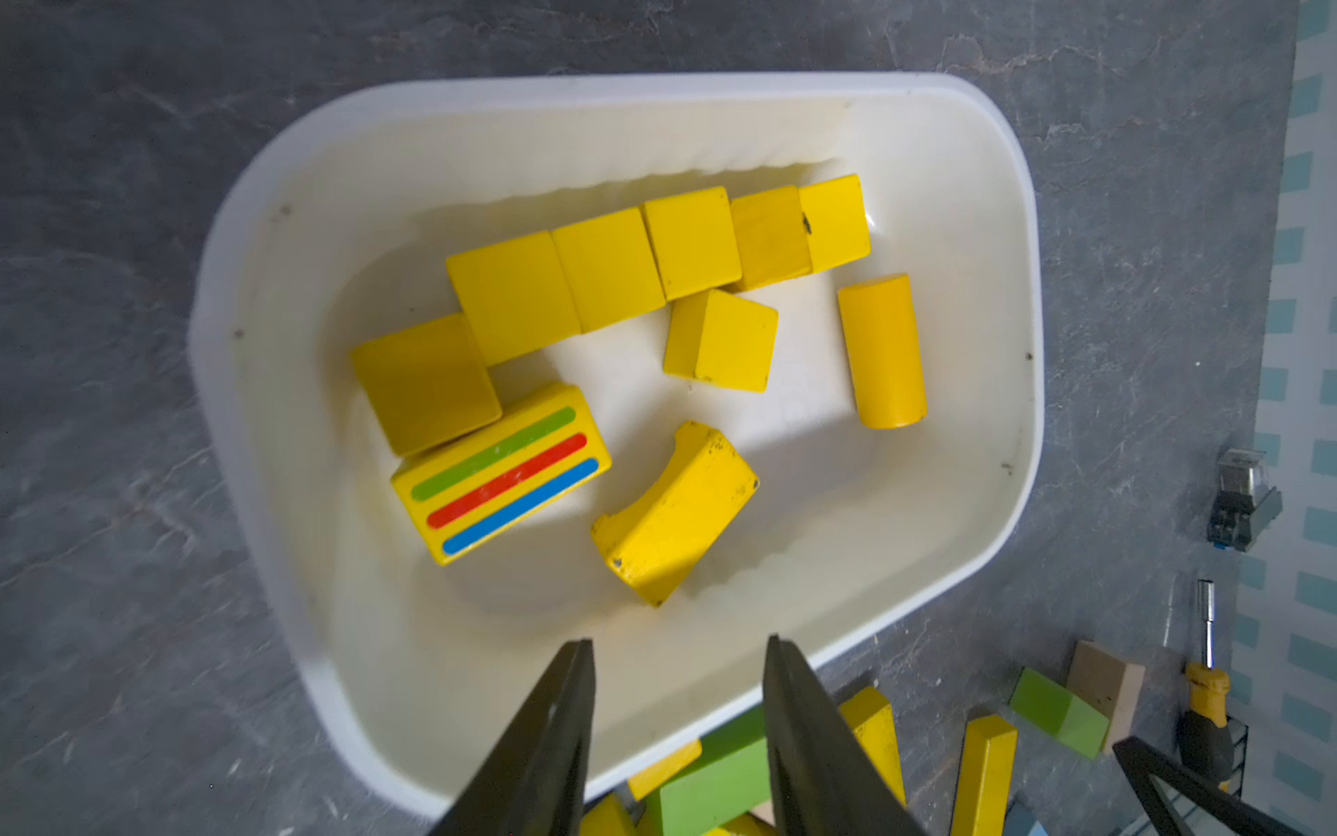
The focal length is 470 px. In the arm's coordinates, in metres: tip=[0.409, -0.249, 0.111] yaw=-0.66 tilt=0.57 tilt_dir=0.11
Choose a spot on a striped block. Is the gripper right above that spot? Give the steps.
Striped block: pixel (480, 483)
Where the gripper would land: (572, 526)
Gap right in the picture ≈ -0.033 m
Gap up in the picture ≈ 0.026 m
Picture right, in the arm's axes = (cos(yaw), sin(yaw)) = (cos(-0.66), sin(-0.66)) = (0.790, -0.613)
Picture up, in the arm's axes = (-sin(yaw), cos(yaw)) = (0.613, 0.790)
Move = gap right × picture right + gap up × picture up = -0.033 × (0.790, -0.613) + 0.026 × (0.613, 0.790) = (-0.010, 0.041) m
Goal = tip + move = (0.409, -0.249) + (-0.010, 0.041) = (0.399, -0.208) m
Distance to move = √((-0.010)² + 0.041²) = 0.042 m
Lined up (within 0.02 m)? 0.042 ≥ 0.02, so no
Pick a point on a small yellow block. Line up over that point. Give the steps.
Small yellow block: pixel (652, 541)
Where the gripper would land: (572, 526)
Gap right in the picture ≈ 0.022 m
Gap up in the picture ≈ 0.002 m
Picture right, in the arm's axes = (cos(yaw), sin(yaw)) = (cos(-0.66), sin(-0.66)) = (0.790, -0.613)
Picture up, in the arm's axes = (-sin(yaw), cos(yaw)) = (0.613, 0.790)
Move = gap right × picture right + gap up × picture up = 0.022 × (0.790, -0.613) + 0.002 × (0.613, 0.790) = (0.019, -0.012) m
Goal = tip + move = (0.409, -0.249) + (0.019, -0.012) = (0.428, -0.261) m
Distance to move = √(0.019² + (-0.012)²) = 0.022 m
Lined up already (within 0.02 m)? 0.022 ≥ 0.02, so no
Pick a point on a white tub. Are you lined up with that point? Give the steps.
White tub: pixel (415, 172)
Where the gripper would land: (572, 526)
Gap right in the picture ≈ -0.046 m
Gap up in the picture ≈ 0.101 m
Picture right, in the arm's axes = (cos(yaw), sin(yaw)) = (cos(-0.66), sin(-0.66)) = (0.790, -0.613)
Picture up, in the arm's axes = (-sin(yaw), cos(yaw)) = (0.613, 0.790)
Move = gap right × picture right + gap up × picture up = -0.046 × (0.790, -0.613) + 0.101 × (0.613, 0.790) = (0.026, 0.108) m
Goal = tip + move = (0.409, -0.249) + (0.026, 0.108) = (0.435, -0.141) m
Distance to move = √(0.026² + 0.108²) = 0.111 m
Lined up (within 0.02 m)? 0.111 ≥ 0.02, so no
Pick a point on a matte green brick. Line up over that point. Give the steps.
Matte green brick: pixel (1046, 703)
Where the gripper would land: (572, 526)
Gap right in the picture ≈ 0.296 m
Gap up in the picture ≈ -0.144 m
Picture right, in the arm's axes = (cos(yaw), sin(yaw)) = (cos(-0.66), sin(-0.66)) = (0.790, -0.613)
Picture up, in the arm's axes = (-sin(yaw), cos(yaw)) = (0.613, 0.790)
Move = gap right × picture right + gap up × picture up = 0.296 × (0.790, -0.613) + (-0.144) × (0.613, 0.790) = (0.146, -0.295) m
Goal = tip + move = (0.409, -0.249) + (0.146, -0.295) = (0.555, -0.544) m
Distance to move = √(0.146² + (-0.295)²) = 0.329 m
Lined up already (within 0.02 m)? 0.329 ≥ 0.02, so no
